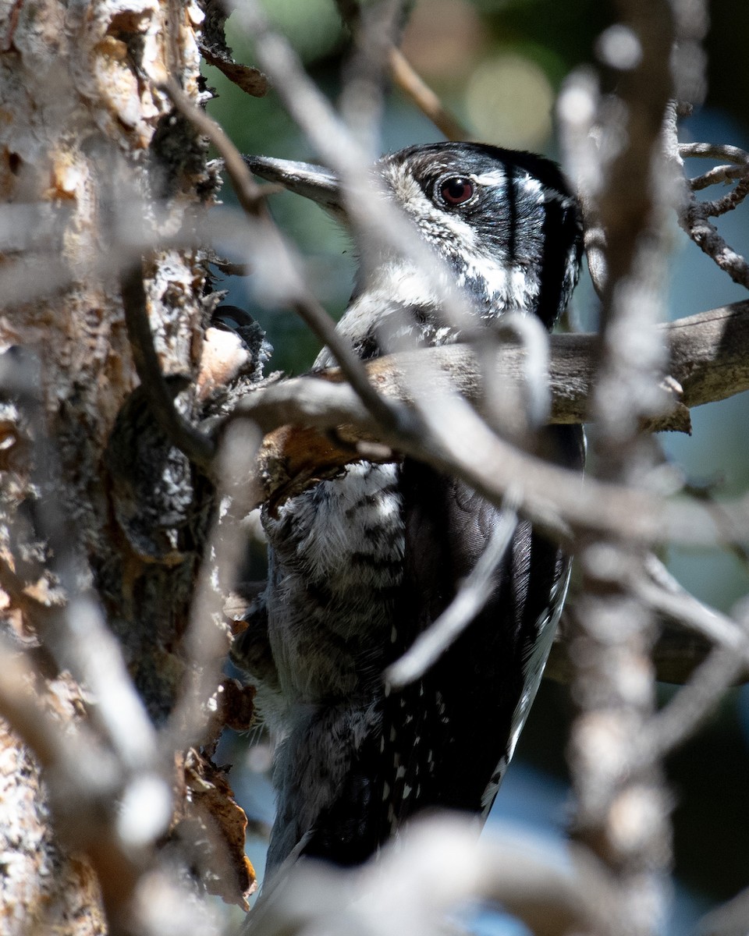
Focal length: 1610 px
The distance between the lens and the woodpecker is 29.3 cm.
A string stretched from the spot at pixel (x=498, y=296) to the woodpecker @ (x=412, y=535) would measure 6.0 cm.
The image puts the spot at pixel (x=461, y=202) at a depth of 32.5 cm.
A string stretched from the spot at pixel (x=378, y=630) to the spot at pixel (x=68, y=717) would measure 9.7 cm.
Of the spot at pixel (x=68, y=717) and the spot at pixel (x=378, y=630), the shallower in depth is the spot at pixel (x=68, y=717).
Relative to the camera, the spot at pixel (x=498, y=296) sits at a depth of 32.6 cm.
